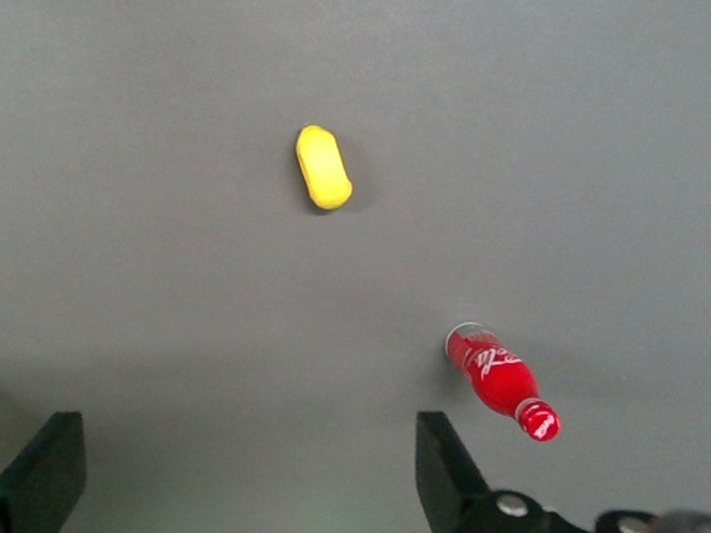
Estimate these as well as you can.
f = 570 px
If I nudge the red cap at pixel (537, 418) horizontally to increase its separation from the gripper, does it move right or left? right
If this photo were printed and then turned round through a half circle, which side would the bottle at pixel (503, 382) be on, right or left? left
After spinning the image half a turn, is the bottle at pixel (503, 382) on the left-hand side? yes
